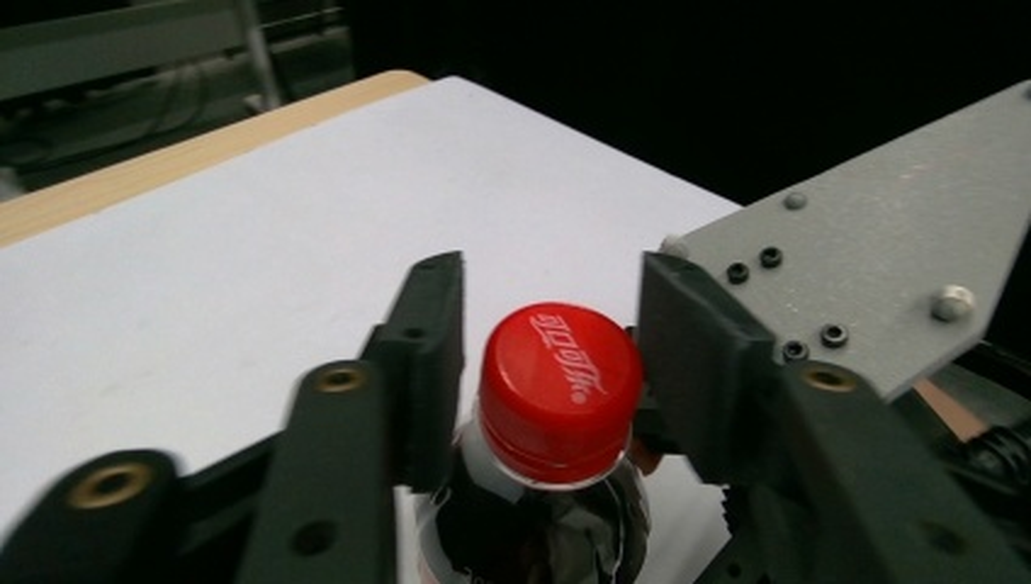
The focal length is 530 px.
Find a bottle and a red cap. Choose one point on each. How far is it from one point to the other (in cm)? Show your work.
Bottle: at (536, 517), depth ≈ 10.3 cm
Red cap: at (560, 383), depth ≈ 9.0 cm
Gap across the image ≈ 2.9 cm
Depth gap = 10.3 − 9.0 = 1.3 cm
Straight-line distance = √(gap across the image² + depth gap²) = √(2.9² + 1.3²) = 3.2 cm
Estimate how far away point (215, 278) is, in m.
0.38
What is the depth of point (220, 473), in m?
0.07
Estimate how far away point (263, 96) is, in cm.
163.5
